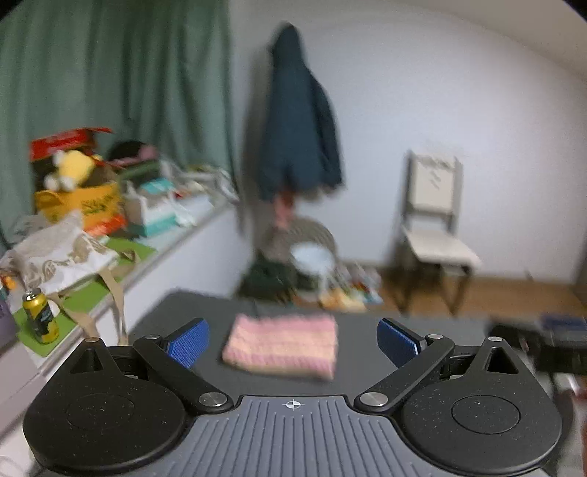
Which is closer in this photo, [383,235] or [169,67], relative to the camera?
[169,67]

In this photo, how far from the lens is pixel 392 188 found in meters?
1.63

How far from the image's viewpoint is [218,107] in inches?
45.18

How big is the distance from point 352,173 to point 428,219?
582mm

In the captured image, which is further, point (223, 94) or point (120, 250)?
point (223, 94)

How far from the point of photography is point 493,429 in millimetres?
42

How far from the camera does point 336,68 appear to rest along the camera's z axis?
1.38 m

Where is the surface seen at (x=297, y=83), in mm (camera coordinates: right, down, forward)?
(45, -881, 1181)

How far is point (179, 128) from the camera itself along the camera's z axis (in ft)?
3.97

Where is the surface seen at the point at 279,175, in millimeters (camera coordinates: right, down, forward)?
(-40, -393, 1244)

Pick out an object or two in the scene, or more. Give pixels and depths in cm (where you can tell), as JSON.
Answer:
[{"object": "yellow can", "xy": [40, 315]}, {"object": "pink striped knit garment", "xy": [282, 347], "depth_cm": 64.7}, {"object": "grey bedspread", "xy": [367, 332], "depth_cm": 76.4}]

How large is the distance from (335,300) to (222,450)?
159.8cm

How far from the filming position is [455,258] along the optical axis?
1.38 meters

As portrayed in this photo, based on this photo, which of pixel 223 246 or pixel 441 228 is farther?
pixel 441 228

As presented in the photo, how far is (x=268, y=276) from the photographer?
1.54m

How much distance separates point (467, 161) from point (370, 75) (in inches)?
32.69

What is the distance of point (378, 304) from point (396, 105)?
1244 millimetres

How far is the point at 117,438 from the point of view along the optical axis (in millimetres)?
42
